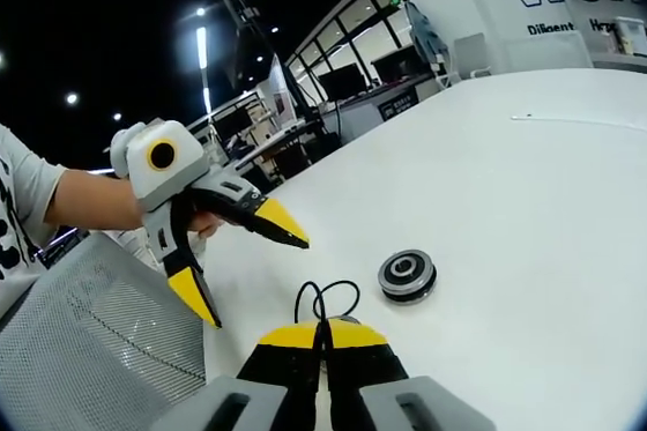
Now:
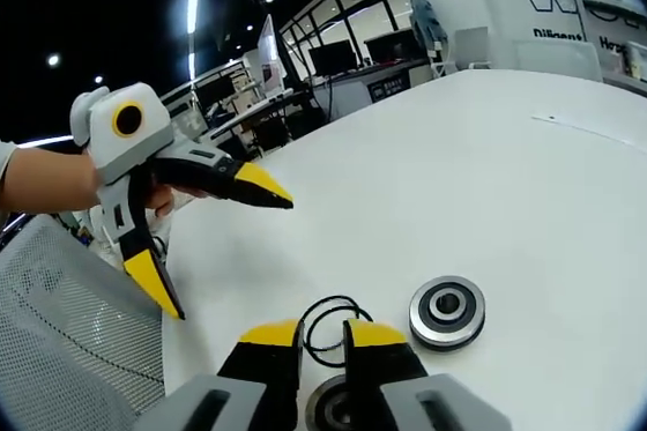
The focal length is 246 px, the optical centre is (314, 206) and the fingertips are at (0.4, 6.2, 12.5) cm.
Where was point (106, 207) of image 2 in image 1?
[150, 231]
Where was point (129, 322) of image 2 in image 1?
[178, 328]
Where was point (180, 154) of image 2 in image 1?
[213, 185]
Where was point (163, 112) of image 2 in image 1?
[195, 146]
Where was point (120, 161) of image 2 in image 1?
[158, 191]
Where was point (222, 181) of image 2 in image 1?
[246, 216]
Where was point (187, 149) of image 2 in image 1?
[219, 181]
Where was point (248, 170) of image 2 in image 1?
[268, 207]
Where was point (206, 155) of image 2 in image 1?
[234, 188]
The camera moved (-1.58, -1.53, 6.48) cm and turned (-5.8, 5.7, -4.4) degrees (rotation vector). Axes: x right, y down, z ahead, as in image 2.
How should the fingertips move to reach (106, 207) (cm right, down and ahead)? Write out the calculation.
In image 1: (150, 231)
Lens distortion: too large to triangulate
Estimated depth ≈ 13.8 cm
Right of the camera ≈ -15.8 cm
Down from the camera ≈ 0.1 cm
From the fingertips = (right, down, depth) − fingertips = (-15.8, 0.1, 13.8) − (0.4, 6.2, 12.5) = (-16.2, -6.1, 1.3) cm
Would the fingertips close on that exact spot? no
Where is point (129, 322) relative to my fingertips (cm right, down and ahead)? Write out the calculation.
In image 1: (178, 328)
Lens distortion: too large to triangulate
Estimated depth ≈ 17.7 cm
Right of the camera ≈ -18.8 cm
Down from the camera ≈ 11.9 cm
From the fingertips = (right, down, depth) − fingertips = (-18.8, 11.9, 17.7) − (0.4, 6.2, 12.5) = (-19.2, 5.7, 5.2) cm
Would the fingertips close on that exact spot? no
